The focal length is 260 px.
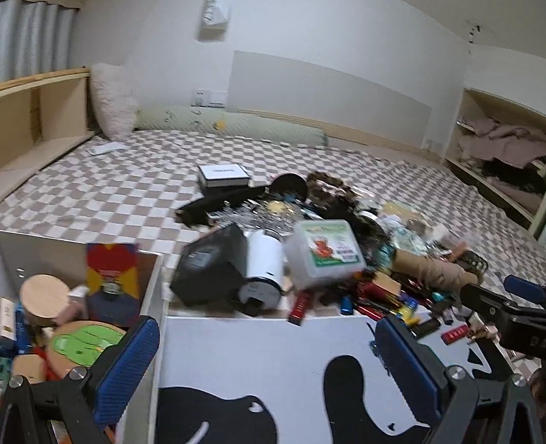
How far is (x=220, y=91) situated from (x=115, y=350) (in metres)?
1.265

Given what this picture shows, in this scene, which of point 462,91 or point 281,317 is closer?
point 281,317

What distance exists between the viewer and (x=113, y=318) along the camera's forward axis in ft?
0.709

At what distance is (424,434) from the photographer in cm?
19.2

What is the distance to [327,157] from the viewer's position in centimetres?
106.9

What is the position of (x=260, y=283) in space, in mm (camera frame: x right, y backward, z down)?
(-15, -329, 79)

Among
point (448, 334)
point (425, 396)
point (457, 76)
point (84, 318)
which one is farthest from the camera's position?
point (457, 76)

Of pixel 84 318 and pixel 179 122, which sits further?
pixel 179 122

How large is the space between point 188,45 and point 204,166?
795 millimetres

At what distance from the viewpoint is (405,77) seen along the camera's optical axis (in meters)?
1.159

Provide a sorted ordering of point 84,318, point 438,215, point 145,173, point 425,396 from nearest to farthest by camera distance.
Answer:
point 425,396, point 84,318, point 145,173, point 438,215

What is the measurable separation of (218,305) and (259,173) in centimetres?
52.1

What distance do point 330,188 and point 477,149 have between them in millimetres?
1193

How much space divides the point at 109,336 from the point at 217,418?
5.41 inches

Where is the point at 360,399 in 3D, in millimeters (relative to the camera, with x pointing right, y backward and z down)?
(108, -243, 209)

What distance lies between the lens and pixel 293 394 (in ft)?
0.804

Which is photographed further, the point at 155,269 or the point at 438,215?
the point at 438,215

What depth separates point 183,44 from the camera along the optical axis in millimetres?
964

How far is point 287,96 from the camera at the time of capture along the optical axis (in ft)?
3.872

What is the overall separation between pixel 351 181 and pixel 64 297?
0.874 metres

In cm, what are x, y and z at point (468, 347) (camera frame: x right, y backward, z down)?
(34.9, -31.9, 21.0)

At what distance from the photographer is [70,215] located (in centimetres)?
43.1

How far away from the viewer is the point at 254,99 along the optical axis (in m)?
1.170
